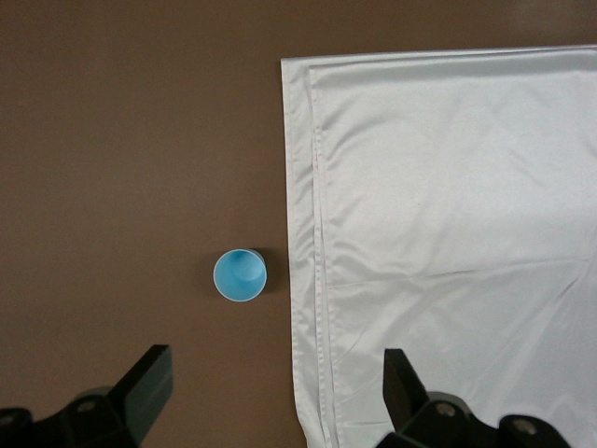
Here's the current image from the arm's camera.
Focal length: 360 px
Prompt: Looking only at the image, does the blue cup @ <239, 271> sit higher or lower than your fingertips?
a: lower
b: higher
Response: b: higher

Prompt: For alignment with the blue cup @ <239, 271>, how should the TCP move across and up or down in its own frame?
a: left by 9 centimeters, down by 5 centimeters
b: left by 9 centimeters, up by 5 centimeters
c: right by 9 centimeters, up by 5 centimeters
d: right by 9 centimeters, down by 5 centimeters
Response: a: left by 9 centimeters, down by 5 centimeters

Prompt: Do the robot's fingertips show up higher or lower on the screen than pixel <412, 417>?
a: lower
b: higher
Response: b: higher

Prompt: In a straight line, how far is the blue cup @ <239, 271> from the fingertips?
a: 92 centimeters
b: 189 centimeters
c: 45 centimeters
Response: c: 45 centimeters

